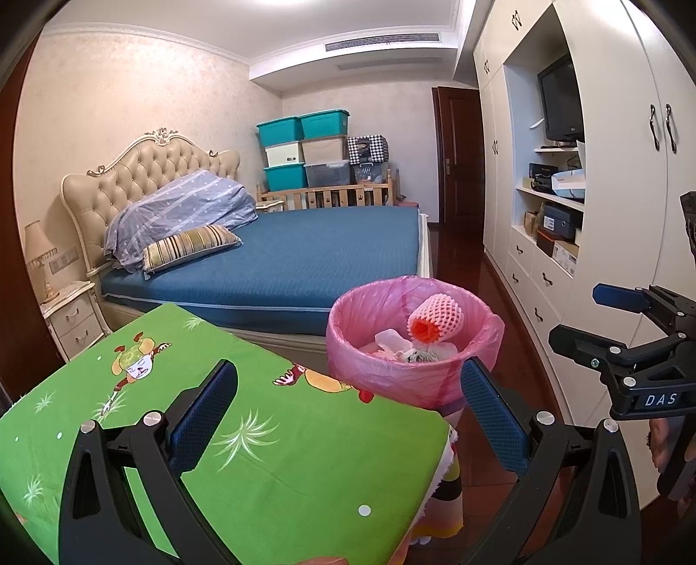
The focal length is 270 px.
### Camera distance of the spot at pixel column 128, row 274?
1.17 m

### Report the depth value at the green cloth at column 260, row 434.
0.22 m

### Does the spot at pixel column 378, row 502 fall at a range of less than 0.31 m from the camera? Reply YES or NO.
YES

